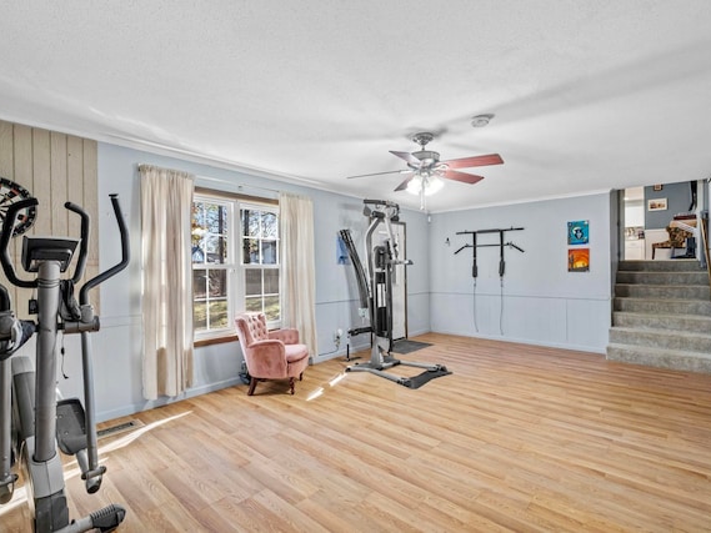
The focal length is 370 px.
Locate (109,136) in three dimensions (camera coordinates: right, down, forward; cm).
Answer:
(-221, -117, 339)

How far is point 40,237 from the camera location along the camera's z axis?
1.80m

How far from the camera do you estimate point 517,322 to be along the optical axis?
656cm

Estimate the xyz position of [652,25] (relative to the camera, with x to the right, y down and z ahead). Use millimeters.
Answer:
(1459, -1181, 1749)

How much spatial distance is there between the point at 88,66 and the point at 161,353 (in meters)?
2.57

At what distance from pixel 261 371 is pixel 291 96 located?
110 inches

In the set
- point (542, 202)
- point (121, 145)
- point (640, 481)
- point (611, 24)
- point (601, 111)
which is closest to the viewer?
point (611, 24)

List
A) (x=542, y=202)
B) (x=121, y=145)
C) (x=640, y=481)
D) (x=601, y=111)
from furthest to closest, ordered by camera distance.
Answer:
(x=542, y=202), (x=121, y=145), (x=601, y=111), (x=640, y=481)

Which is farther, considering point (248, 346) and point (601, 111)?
point (248, 346)

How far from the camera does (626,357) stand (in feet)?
16.9

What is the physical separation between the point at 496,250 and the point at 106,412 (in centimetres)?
621

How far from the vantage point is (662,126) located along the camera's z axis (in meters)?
3.08

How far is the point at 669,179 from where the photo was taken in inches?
193

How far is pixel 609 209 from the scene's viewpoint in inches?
220

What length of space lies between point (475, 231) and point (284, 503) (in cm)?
596

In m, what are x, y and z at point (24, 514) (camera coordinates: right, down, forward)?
(-1.92, 1.44, 2.21)

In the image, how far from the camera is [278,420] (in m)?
3.43

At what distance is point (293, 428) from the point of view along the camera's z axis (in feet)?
10.6

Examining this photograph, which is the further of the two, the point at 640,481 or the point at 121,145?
the point at 121,145

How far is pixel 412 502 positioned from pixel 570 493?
0.98 meters

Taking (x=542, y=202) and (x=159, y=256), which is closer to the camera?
(x=159, y=256)

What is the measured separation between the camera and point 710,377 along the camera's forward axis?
14.3 ft

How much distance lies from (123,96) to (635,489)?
4225mm
